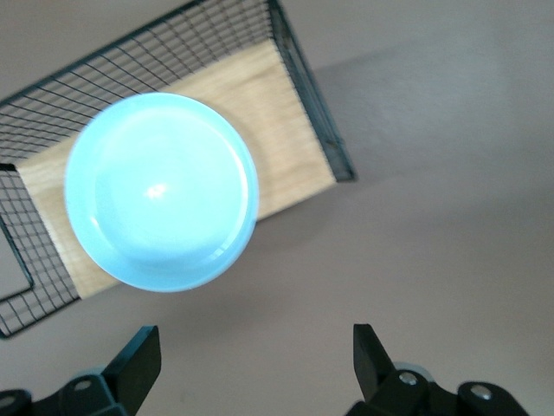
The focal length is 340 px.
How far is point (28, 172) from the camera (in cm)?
33.8
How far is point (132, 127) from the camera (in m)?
0.320
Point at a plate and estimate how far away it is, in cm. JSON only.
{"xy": [162, 198], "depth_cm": 32.8}
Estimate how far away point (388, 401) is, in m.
0.092
